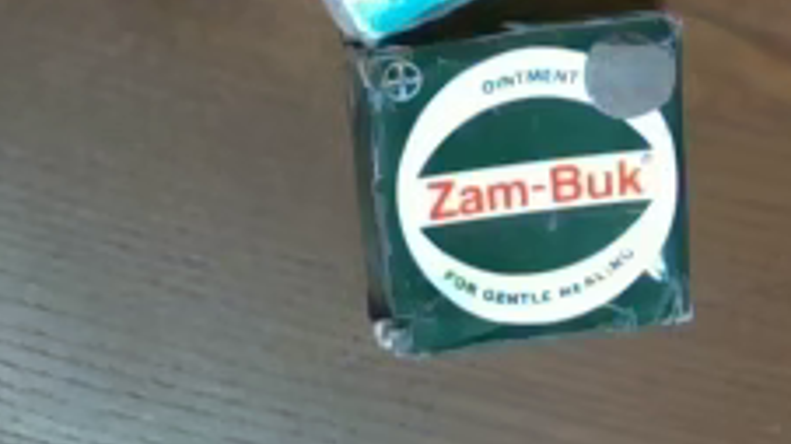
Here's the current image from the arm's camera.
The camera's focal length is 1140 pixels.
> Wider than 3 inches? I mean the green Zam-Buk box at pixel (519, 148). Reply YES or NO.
NO
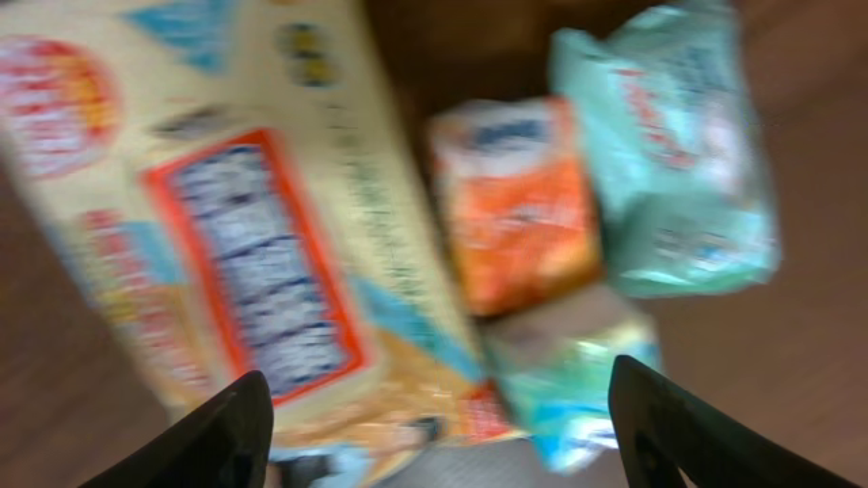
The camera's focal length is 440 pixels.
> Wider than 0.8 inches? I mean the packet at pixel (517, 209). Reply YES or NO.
YES
